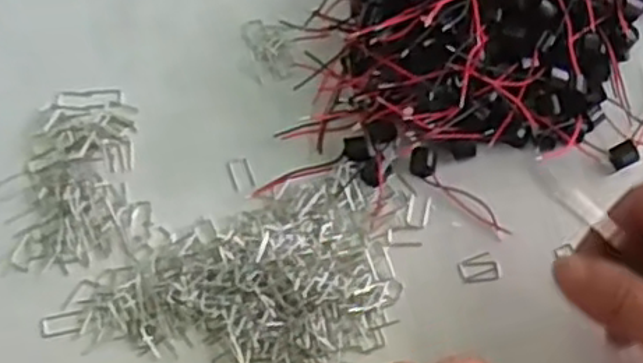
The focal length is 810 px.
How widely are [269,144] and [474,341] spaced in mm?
130

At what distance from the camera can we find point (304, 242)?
350 mm

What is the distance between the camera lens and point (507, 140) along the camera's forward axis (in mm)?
368

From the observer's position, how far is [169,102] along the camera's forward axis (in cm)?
40.3

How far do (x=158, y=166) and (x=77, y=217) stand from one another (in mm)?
40

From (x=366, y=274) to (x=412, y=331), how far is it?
31 mm

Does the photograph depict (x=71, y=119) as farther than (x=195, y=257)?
Yes

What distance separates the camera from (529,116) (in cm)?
35.8

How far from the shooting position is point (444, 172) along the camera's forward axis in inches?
14.47

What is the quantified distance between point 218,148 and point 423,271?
0.363 feet

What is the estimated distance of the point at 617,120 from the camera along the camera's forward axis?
1.183 feet

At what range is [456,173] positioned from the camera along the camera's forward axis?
0.37 m

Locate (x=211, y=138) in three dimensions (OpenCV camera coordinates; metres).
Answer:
(-0.048, -0.018, 0.391)

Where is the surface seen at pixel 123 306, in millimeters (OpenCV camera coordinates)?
(-80, 53, 356)

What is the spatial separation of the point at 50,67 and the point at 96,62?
2.0 cm

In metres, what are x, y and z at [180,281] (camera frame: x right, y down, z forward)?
(-0.056, 0.042, 0.349)

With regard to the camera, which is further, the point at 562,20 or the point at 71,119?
the point at 71,119

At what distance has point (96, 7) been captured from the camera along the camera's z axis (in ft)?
1.42

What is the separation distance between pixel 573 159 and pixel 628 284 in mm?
107

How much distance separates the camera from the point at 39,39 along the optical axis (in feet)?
1.40

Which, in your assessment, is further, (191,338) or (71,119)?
(71,119)
